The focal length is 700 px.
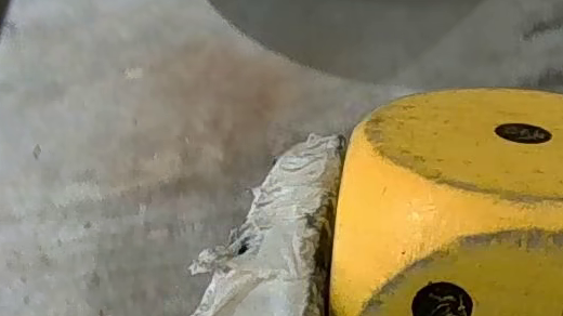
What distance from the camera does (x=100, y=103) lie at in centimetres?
109.0

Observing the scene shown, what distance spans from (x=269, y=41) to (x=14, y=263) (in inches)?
17.59

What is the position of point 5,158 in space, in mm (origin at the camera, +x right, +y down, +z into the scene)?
(-373, 4, 1082)

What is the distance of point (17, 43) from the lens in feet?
4.013

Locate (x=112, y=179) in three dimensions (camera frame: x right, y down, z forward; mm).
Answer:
(-217, 31, 998)

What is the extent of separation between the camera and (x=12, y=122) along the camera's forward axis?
1.120m

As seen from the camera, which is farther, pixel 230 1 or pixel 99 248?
pixel 230 1

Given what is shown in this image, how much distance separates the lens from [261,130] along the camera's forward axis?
967mm

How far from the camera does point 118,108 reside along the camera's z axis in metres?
1.073

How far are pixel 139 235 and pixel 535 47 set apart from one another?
0.571 metres

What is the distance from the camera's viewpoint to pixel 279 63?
102.9 centimetres

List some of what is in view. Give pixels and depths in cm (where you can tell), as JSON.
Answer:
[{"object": "grey carpet", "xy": [71, 133], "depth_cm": 107.2}, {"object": "yellow rounded wooden die", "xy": [520, 295]}]

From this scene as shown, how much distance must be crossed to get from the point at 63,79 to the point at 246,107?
1.012ft

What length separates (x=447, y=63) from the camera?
935mm

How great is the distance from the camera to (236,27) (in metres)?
1.097

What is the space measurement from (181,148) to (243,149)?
0.089 meters
